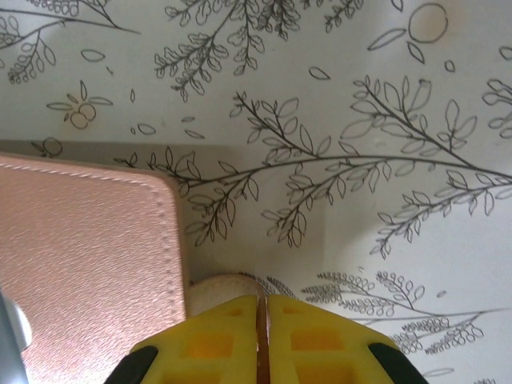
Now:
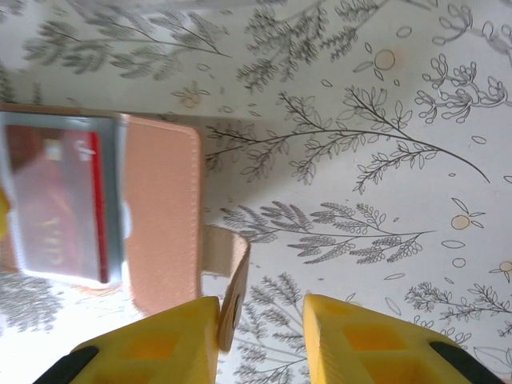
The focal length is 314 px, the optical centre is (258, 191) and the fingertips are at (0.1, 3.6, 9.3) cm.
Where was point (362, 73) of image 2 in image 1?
[386, 50]
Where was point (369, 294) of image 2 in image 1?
out of view
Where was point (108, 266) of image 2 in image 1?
out of view
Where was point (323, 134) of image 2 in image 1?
[317, 164]
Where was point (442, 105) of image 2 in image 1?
out of view
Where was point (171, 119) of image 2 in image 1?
[53, 151]
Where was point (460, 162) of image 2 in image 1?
out of view
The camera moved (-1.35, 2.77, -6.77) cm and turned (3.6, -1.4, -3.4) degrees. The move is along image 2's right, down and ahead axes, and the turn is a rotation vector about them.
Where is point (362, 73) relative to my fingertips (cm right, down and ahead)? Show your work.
In image 1: (386, 50)
Lens distortion: small
Without the rotation = (386, 50) rotated by (-3.6, 1.4, 3.4) degrees = (399, 80)
Parallax in x = 399 − 362 = 37 px
Pixels from centre = 399 − 258 = 141 px
Depth = (focal length × move right − pixels from centre × move ahead) ÷ parallax = (314 × (-1.35) − 141 × (-6.77)) ÷ 37 = (-423.9 − (-954.57)) ÷ 37 = 530.67 ÷ 37 = 14.3 cm
Right of the camera = (x − centre x) × depth ÷ focal length = (362 − 258) × 14.3 ÷ 314 = 4.7 cm
Down from the camera = (y − centre y) × depth ÷ focal length = (73 − 191) × 14.3 ÷ 314 = -5.4 cm
Offset = (right, down, depth) − fingertips = (4.7, -5.4, 14.3) − (0.1, 3.6, 9.3) = (4.6, -9.0, 5.0) cm
Is that point where the fingertips would close? no
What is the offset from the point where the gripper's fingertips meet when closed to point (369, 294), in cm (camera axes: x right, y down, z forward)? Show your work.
In image 1: out of view, so can't triangulate
Depth ≈ 17.6 cm
Right of the camera = (x − centre x) × depth ÷ focal length = (369 − 258) × 17.6 ÷ 314 = 6.2 cm
Down from the camera = (y − centre y) × depth ÷ focal length = (294 − 191) × 17.6 ÷ 314 = 5.8 cm
Offset = (right, down, depth) − fingertips = (6.2, 5.8, 17.6) − (0.1, 3.6, 9.3) = (6.1, 2.2, 8.3) cm
Is that point where the fingertips would close? no
